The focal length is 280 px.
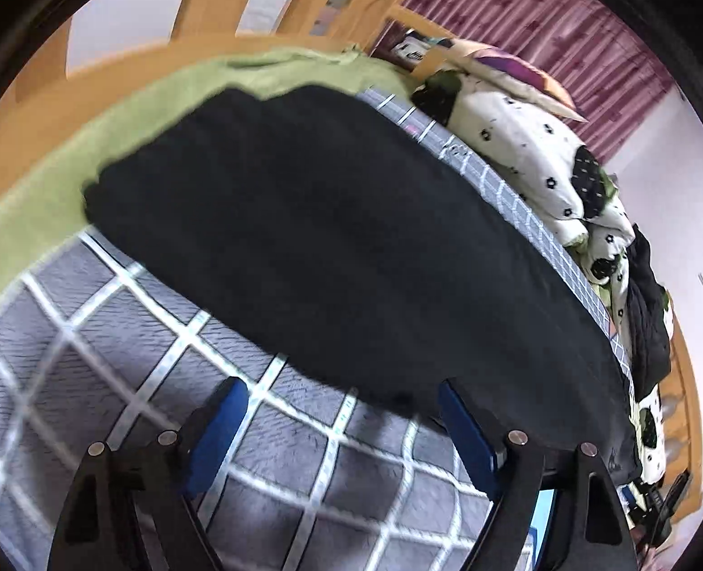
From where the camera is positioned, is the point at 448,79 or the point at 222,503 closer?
the point at 222,503

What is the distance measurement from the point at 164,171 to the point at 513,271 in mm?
332

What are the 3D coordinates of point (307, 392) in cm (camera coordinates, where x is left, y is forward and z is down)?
(2.0, 11.9, 4.8)

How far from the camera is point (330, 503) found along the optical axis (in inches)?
3.65

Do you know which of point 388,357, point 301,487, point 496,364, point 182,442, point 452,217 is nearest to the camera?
point 182,442

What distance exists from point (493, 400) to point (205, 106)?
0.286 metres

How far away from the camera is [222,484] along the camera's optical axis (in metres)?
0.077

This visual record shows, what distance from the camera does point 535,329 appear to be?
0.710 feet

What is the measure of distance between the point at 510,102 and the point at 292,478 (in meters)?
0.676

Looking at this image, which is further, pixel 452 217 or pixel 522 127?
pixel 522 127

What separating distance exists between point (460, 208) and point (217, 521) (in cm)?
32.6

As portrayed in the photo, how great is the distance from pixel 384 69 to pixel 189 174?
2.632ft

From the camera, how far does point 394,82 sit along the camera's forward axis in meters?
0.609

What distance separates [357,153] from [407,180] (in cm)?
5.4

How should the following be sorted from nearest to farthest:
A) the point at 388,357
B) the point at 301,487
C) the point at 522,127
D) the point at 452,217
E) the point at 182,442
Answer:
the point at 182,442
the point at 301,487
the point at 388,357
the point at 452,217
the point at 522,127

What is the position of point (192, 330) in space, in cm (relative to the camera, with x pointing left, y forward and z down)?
(6.9, 10.5, 1.8)

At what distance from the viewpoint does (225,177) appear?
0.140m

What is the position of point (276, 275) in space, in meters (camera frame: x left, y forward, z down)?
(0.037, 0.133, -0.005)

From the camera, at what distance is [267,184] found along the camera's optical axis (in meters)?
0.153

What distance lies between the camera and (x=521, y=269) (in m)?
0.299

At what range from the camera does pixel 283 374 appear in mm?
118

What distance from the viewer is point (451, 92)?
0.483 meters

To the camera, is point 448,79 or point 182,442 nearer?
point 182,442
